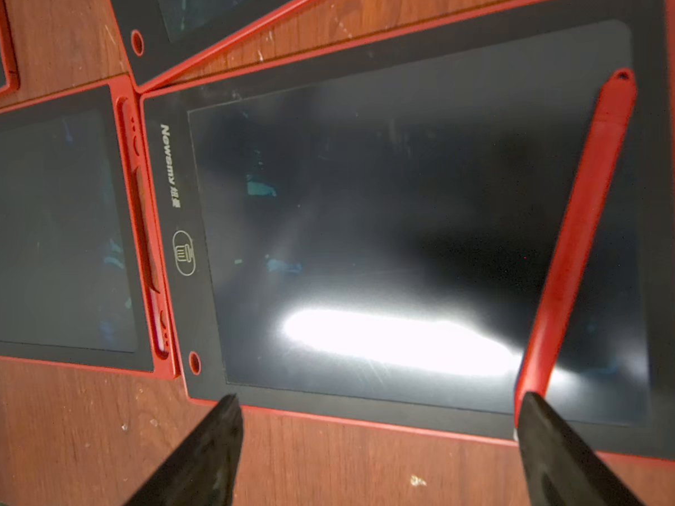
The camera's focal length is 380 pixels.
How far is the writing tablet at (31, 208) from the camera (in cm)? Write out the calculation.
Actual span ≈ 13.6 cm
Endpoints: (16, 106), (55, 362)
Span in pixels = sqrt((55 - 16)^2 + (362 - 106)^2) = 259 px
Distance = focal length * actual span / span in pixels = 380 * 13.6 / 259 = 20.0 cm
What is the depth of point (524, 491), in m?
0.14
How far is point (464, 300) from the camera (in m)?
0.14
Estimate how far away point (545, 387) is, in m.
0.13
